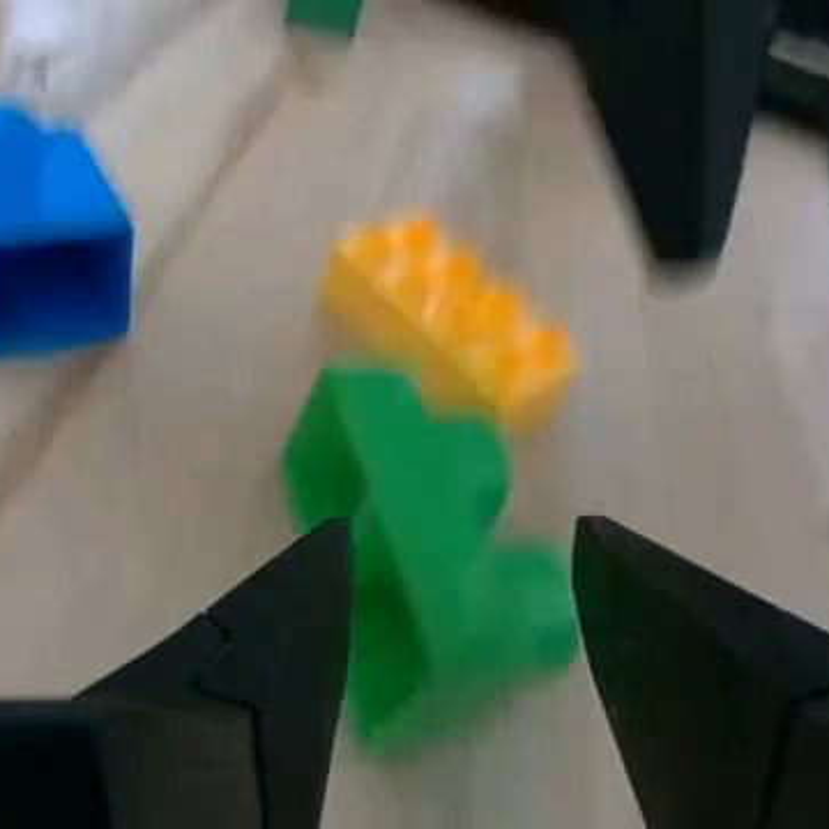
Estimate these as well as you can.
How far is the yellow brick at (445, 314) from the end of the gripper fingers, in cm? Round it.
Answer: 8
